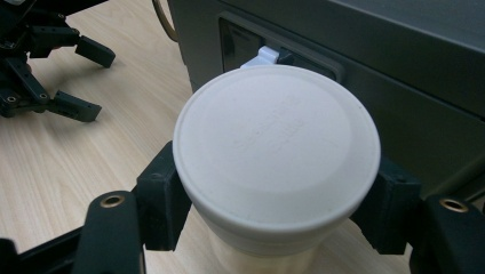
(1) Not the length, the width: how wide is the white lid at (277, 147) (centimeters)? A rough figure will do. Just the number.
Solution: 5
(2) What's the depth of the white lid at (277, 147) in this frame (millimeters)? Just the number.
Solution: 59
